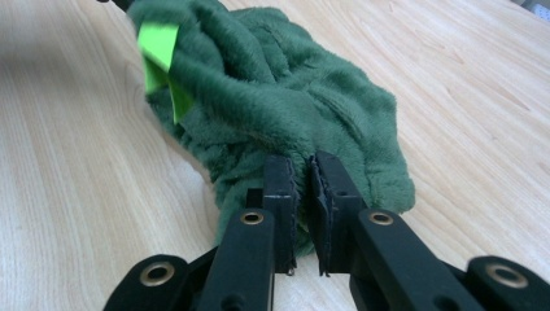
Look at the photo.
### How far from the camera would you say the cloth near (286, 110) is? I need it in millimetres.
That's 105 mm.

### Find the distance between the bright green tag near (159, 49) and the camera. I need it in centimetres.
Maybe 12.9 cm.

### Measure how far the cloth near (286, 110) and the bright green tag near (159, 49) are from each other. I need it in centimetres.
~7.0 cm

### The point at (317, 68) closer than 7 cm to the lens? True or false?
false

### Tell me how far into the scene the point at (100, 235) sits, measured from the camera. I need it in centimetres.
The depth is 15.1 cm.

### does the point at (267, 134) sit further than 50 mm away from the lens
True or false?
true

